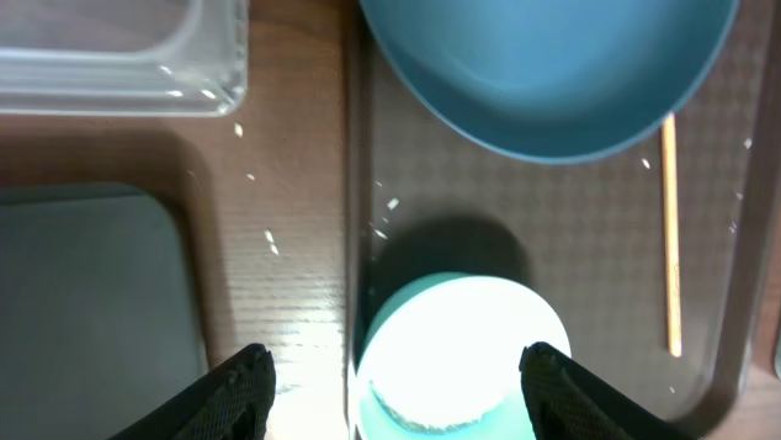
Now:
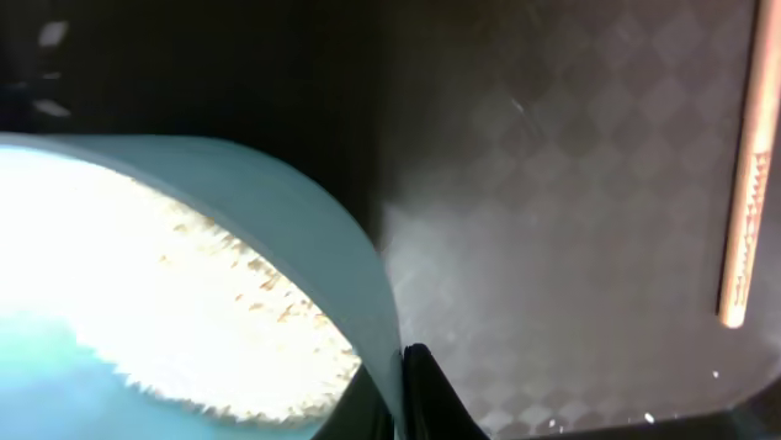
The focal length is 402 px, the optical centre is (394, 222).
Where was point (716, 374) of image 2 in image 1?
[672, 390]
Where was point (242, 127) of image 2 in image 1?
[453, 247]
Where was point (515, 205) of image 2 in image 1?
[569, 287]
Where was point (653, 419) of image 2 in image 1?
hidden
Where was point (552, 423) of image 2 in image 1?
hidden
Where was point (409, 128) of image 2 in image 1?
[525, 249]
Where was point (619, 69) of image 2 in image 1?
[612, 225]
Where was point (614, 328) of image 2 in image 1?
[617, 359]
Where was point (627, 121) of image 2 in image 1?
[616, 248]
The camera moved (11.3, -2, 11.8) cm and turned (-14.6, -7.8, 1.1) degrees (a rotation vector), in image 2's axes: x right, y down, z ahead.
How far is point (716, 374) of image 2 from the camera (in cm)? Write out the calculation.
In image 1: (672, 390)
Lens distortion: small
Without the rotation = (672, 390) rotated by (14.6, 7.8, -1.1) degrees = (739, 285)
Disparity in y = 285 - 374 = -89 px
Pixels from centre = 285 - 222 = 63 px
Depth = (focal length * move down - pixels from centre * move ahead) / disparity = (402 * (-2) - 63 * 11.8) / (-89) = (-804 - 743.4) / (-89) = -1547.4 / (-89) = 17.4 cm
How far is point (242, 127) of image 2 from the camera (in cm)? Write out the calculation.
In image 1: (453, 247)
Lens distortion: small
Without the rotation = (453, 247) rotated by (14.6, 7.8, -1.1) degrees = (512, 141)
Disparity in x = 512 - 242 = 270 px
Pixels from centre = 512 - 394 = 118 px
Depth = (focal length * move right - pixels from centre * move ahead) / disparity = (402 * 11.3 - 118 * 11.8) / 270 = (4542.6 - 1392.4) / 270 = 3150.2 / 270 = 11.7 cm
